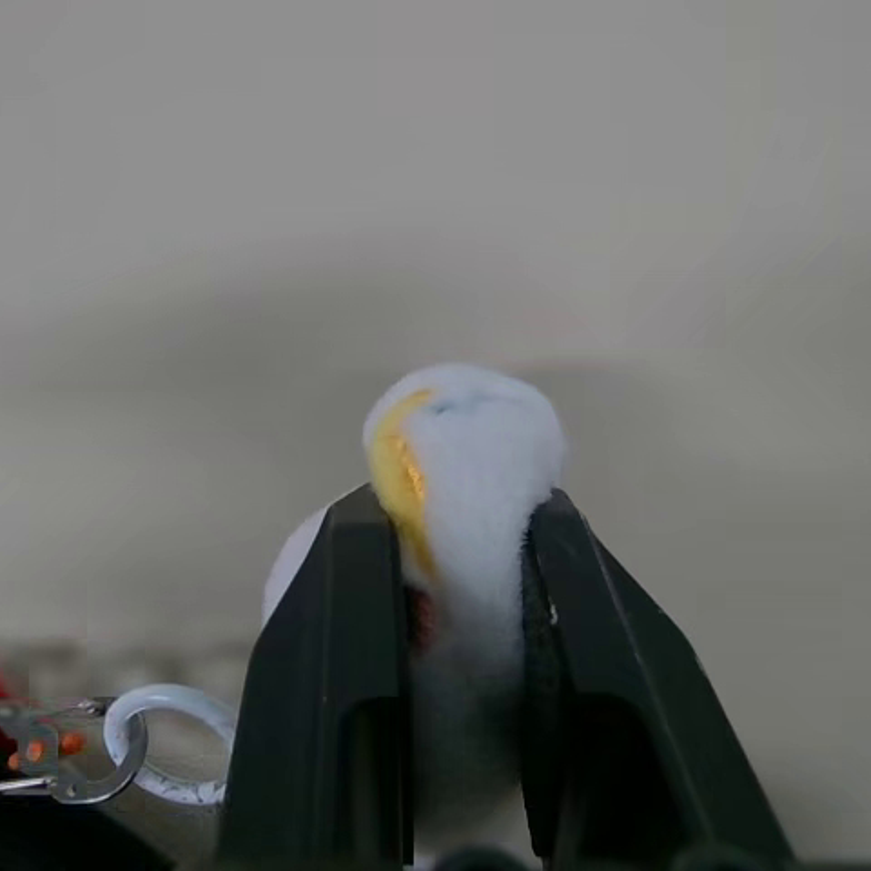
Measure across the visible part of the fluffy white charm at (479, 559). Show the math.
True span ≈ 4.8 cm
Endpoints: (454, 365), (510, 799)
Apparent span = √((510 - 454)² + (799 - 365)²) = 438 px
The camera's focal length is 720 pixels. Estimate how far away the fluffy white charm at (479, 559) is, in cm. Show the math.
Distance from the camera = focal length · true span / apparent span = 720 · 4.8 / 438 = 7.9 cm
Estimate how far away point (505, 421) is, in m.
0.080
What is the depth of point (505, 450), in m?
0.078
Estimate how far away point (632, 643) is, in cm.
6.3
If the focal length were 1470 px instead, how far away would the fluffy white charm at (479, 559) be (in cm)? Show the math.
Distance from the camera = focal length · true span / apparent span = 1470 · 4.8 / 438 = 16.1 cm
